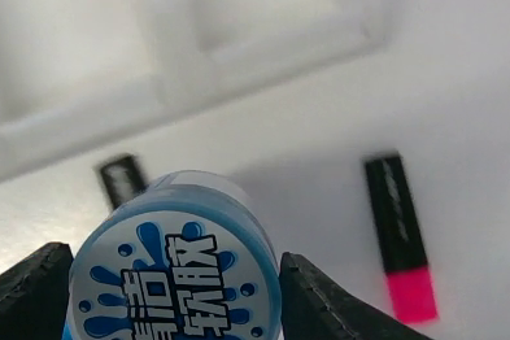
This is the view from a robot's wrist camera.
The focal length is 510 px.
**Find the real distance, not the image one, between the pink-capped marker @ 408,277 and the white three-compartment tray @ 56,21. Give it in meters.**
I'd say 0.264 m.

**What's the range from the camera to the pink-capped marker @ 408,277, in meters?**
0.304 m.

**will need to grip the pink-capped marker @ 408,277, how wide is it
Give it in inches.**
It measures about 1.0 in.

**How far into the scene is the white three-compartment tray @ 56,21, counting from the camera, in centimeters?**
Close to 31.3 cm.

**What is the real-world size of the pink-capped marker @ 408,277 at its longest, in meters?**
0.103 m, roughly.

